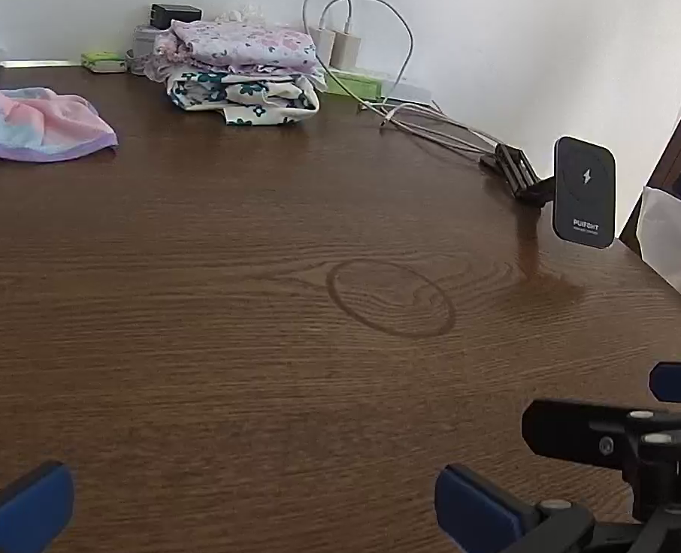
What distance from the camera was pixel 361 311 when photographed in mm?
304

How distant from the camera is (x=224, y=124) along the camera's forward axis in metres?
0.539

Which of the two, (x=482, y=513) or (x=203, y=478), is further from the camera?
(x=203, y=478)

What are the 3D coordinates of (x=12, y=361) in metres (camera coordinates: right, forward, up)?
(-0.140, 0.208, -0.034)

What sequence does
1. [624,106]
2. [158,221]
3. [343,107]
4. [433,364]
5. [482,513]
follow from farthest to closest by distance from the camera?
[624,106]
[343,107]
[158,221]
[433,364]
[482,513]

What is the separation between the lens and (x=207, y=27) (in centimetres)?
56.9

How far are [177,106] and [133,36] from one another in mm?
240

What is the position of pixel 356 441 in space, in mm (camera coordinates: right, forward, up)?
(8, 223, -67)

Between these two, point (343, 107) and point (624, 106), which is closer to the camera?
point (343, 107)

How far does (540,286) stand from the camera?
394mm

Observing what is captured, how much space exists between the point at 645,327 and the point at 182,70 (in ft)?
1.629

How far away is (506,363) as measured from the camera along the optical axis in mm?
299

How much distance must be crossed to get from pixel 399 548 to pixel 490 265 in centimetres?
25.8

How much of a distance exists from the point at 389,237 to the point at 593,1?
88.2 cm

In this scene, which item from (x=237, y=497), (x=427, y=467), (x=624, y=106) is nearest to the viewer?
(x=237, y=497)

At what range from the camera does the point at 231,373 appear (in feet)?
0.781

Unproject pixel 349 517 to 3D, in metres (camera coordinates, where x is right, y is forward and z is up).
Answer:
(0.005, 0.189, -0.086)

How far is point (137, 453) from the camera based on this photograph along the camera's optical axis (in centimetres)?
18.8

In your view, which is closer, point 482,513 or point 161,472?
point 482,513

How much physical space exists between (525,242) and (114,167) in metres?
0.339

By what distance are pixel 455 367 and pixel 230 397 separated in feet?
0.395

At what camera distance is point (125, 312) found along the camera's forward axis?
25.6 cm

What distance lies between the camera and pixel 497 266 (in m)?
0.401
